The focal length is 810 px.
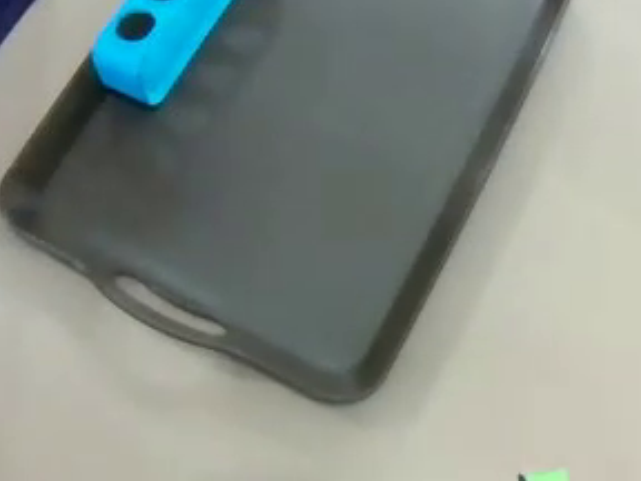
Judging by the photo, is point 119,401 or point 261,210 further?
point 261,210

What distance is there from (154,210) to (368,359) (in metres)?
0.175

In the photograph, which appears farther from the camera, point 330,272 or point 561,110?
point 561,110

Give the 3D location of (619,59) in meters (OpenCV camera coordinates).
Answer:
(0.233, -0.141, 0.590)

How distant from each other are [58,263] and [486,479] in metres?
0.316

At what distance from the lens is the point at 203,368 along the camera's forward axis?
20.00 inches

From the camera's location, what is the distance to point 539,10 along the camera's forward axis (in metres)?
0.598

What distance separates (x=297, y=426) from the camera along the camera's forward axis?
496 mm

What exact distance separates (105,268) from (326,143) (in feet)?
0.565

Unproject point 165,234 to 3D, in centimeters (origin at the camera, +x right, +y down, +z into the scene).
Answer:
(-10.3, -0.4, 53.4)

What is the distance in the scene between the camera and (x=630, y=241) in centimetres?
54.0

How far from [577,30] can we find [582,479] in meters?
0.334

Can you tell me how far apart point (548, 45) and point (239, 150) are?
0.233m

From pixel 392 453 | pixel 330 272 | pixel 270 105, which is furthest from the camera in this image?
pixel 270 105

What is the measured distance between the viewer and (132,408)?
49.9 centimetres

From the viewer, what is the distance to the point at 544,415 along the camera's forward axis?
49.9 centimetres

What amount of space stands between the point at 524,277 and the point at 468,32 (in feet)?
0.624

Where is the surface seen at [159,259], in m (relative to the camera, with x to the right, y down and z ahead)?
(-0.106, 0.012, 0.528)

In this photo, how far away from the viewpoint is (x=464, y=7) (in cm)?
59.8

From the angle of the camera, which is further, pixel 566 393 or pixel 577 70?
pixel 577 70

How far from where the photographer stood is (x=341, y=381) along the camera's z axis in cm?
49.2

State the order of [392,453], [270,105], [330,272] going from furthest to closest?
[270,105], [330,272], [392,453]

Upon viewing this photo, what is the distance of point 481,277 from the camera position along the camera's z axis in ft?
1.739
